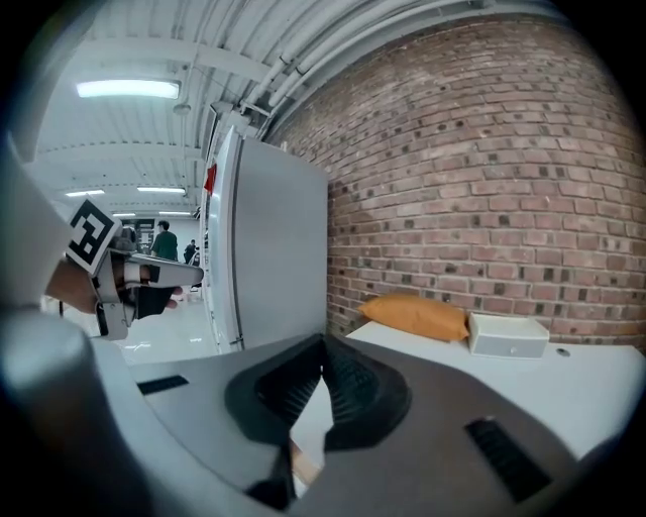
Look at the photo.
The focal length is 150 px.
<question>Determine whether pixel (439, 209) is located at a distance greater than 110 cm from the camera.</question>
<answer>Nope.</answer>
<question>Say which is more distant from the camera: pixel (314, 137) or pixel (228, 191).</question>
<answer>Pixel (314, 137).</answer>
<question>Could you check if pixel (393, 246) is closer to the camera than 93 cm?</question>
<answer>Yep.</answer>
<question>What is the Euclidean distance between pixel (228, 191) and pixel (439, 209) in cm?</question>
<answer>About 79.2 cm.</answer>
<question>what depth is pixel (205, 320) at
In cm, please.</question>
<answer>About 198.6 cm.</answer>
